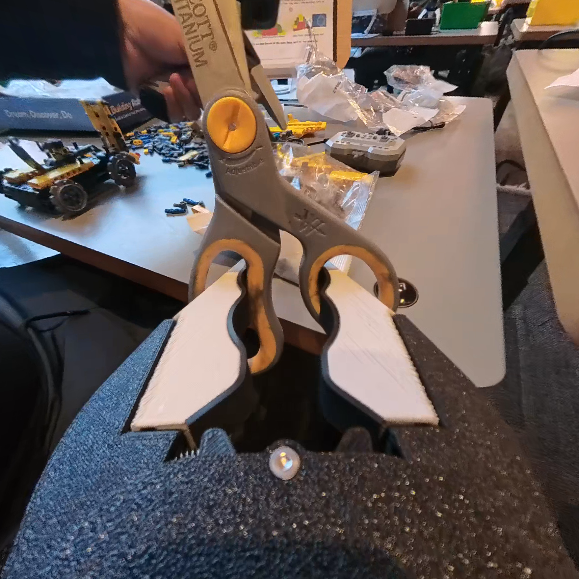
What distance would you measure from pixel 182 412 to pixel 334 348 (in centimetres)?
4.4

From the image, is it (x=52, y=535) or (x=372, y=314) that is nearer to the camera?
(x=52, y=535)

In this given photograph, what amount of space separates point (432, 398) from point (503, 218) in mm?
1792

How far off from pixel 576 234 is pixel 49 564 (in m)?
0.229

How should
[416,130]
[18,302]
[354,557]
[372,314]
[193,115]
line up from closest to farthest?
1. [354,557]
2. [372,314]
3. [193,115]
4. [18,302]
5. [416,130]

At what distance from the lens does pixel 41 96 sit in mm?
513

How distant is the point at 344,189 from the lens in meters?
0.350

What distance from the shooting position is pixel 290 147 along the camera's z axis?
0.427m

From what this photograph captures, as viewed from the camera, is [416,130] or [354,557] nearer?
[354,557]

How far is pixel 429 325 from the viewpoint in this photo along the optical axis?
200 millimetres

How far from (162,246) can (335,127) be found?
42.6 cm

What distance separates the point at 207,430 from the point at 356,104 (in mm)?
586

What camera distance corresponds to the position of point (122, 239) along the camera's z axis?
11.57 inches

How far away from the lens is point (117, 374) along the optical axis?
7.3 centimetres

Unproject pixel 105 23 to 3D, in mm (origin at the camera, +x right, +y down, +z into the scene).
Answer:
(-192, -277, 281)

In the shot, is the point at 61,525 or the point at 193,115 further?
the point at 193,115

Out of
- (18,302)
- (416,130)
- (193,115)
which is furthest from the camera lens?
(416,130)

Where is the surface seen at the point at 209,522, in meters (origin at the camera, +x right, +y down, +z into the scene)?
(-0.013, 0.038, 0.044)

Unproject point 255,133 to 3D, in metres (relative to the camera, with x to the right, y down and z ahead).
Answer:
(-0.012, -0.056, 0.098)

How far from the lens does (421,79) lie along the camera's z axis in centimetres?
50.7

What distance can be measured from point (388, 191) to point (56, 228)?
1.312ft

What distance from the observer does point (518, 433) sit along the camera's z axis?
77.2 centimetres

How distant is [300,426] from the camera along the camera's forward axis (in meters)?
0.187
